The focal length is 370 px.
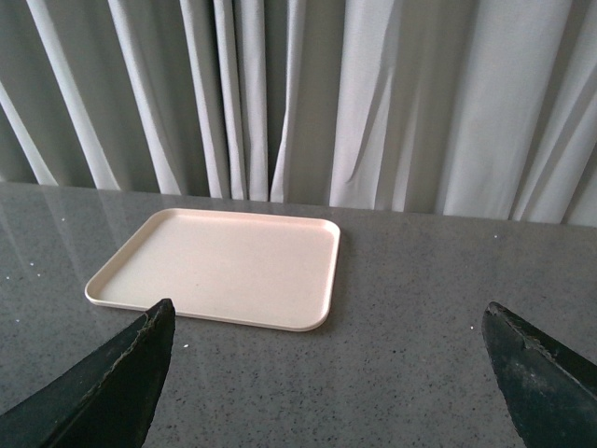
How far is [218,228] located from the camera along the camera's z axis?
1.949 ft

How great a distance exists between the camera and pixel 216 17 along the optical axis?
0.498 meters

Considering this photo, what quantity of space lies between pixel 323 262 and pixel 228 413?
0.239 metres

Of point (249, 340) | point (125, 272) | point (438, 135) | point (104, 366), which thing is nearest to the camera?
point (104, 366)

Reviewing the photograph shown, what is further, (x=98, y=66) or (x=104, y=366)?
(x=98, y=66)

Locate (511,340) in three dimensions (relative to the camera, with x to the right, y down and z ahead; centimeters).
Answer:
(5.0, 2.6, 8.7)

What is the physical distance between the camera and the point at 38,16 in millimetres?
543

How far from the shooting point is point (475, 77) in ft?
1.606

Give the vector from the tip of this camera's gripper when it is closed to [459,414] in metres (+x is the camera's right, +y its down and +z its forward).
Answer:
(0.135, 0.143, 0.227)

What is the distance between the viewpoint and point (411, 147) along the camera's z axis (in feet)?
1.829

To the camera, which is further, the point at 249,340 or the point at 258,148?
the point at 258,148

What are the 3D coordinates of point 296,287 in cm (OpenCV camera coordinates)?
(-0.3, 7.5, 47.1)

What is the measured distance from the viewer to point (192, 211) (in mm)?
621

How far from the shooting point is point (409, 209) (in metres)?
0.630

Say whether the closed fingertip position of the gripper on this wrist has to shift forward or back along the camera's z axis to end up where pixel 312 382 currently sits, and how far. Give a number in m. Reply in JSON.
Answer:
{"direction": "forward", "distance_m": 0.257}

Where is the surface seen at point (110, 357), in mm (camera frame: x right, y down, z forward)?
(-38, 26, 73)

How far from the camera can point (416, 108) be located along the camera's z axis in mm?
524

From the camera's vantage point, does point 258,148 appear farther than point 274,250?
Yes

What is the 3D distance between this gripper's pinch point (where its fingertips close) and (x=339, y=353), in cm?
30.7

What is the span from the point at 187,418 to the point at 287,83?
17.05 inches

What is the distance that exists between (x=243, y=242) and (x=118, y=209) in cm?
26.1

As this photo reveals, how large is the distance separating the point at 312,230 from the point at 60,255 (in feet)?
1.230

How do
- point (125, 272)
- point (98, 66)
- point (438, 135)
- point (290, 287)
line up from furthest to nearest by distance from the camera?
point (98, 66) > point (438, 135) > point (125, 272) > point (290, 287)

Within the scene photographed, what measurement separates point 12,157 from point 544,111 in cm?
93.6

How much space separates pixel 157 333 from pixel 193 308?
1.231ft

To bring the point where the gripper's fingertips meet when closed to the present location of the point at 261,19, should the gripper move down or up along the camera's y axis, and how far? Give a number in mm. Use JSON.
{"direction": "up", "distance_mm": 300}

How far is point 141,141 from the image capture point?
0.674 m
